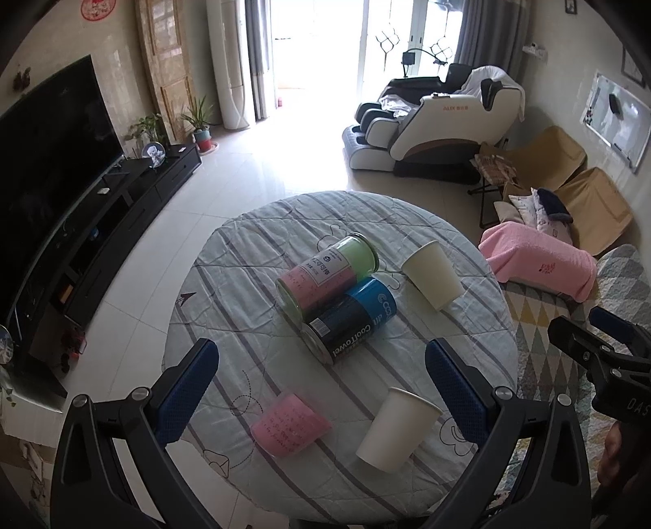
[request] If I drew a straight line from the blue-black can near (352, 322) to the pink-green can near (326, 274), how long would it be (cm)?
[reply] ~6.7 centimetres.
[request] Which would the camera see as farther away: the pink roll near (291, 425) or the blue-black can near (352, 322)?
[reply] The blue-black can.
[request] In this picture, how far from the camera is the round cloth-covered table near (252, 260) (cm)?
[reply] ~38.9 centimetres.
[request] What depth does the camera see the pink-green can near (326, 274) at (cm)?
[reply] ~30.4 centimetres.
[request] Could you estimate how far pixel (356, 408) is from the camera (cm)?
[reply] ~26.6 centimetres.
[request] Next, the distance between pixel (325, 163) and the pink roll near (291, 425). (in cm)
[reply] ~184.9 centimetres.
